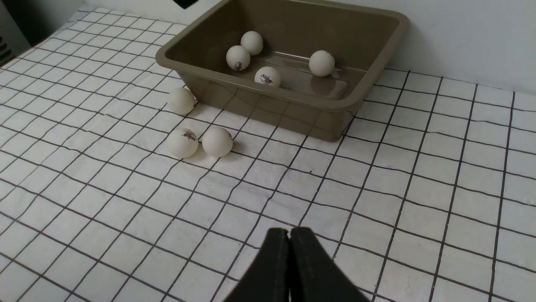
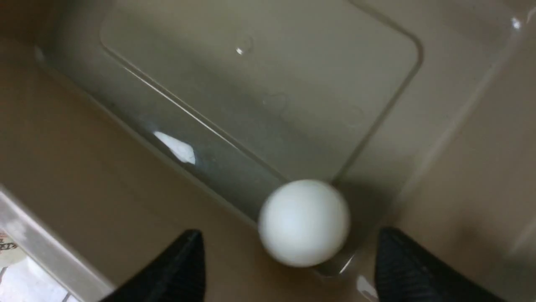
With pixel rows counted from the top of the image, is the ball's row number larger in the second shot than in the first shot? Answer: yes
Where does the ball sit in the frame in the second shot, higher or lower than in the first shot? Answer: lower
